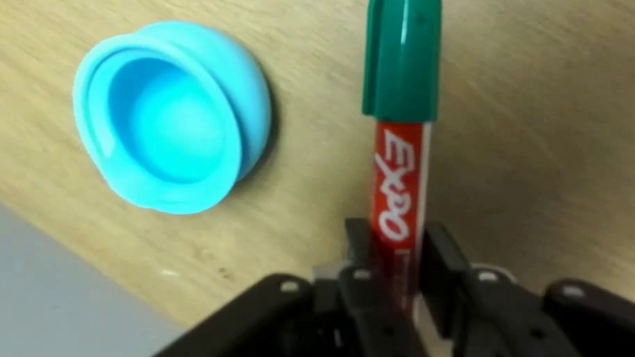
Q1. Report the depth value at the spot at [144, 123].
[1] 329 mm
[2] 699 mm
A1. 1

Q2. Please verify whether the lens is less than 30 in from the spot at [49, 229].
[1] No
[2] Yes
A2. 2

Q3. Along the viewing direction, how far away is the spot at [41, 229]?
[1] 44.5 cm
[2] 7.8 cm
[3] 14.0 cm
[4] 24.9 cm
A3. 1

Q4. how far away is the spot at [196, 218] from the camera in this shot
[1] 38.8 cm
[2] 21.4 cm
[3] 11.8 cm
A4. 1

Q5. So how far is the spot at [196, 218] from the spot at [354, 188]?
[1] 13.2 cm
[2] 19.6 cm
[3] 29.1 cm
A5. 1

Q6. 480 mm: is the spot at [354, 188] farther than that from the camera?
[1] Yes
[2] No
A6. 2

